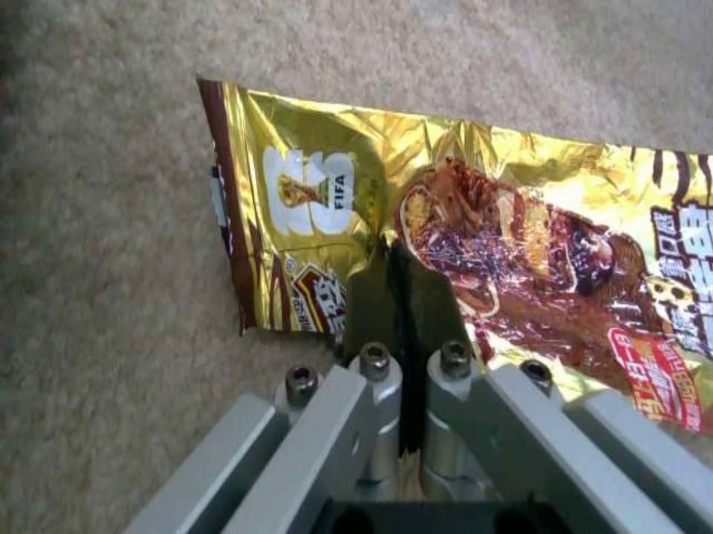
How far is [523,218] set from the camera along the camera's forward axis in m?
0.152

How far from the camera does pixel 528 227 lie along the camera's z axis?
153 millimetres

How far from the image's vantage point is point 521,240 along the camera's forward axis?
153 millimetres

